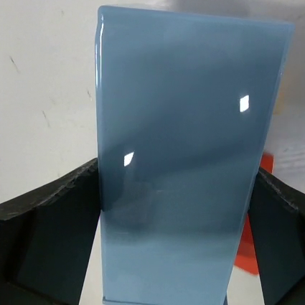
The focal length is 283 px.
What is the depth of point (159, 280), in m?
0.15
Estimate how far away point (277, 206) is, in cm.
9.5
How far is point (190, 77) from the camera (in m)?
0.10
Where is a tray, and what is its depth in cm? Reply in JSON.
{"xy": [187, 105], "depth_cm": 11.0}
